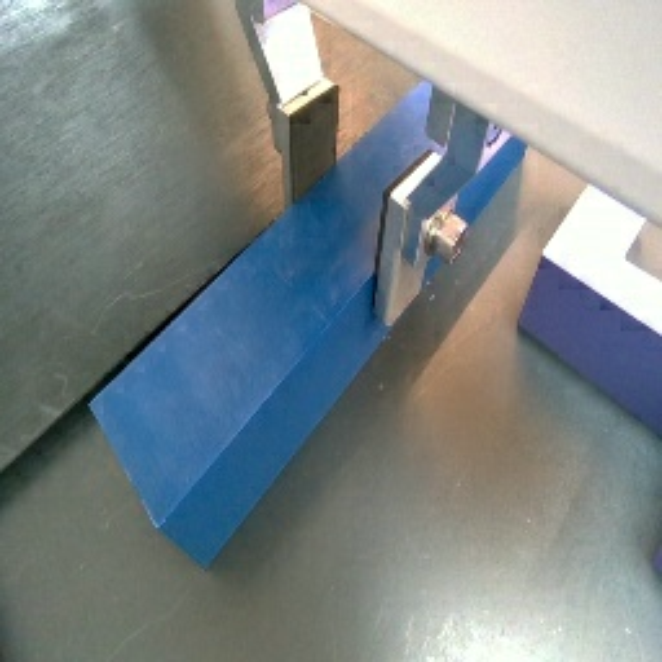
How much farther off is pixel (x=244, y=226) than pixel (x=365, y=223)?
4.0 cm
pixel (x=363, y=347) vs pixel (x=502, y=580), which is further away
pixel (x=363, y=347)
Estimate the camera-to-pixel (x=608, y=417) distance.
13.9 cm
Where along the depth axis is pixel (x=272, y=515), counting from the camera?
13.3 cm
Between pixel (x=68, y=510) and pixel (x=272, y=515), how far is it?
7.2 cm
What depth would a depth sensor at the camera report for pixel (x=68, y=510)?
13.8 cm
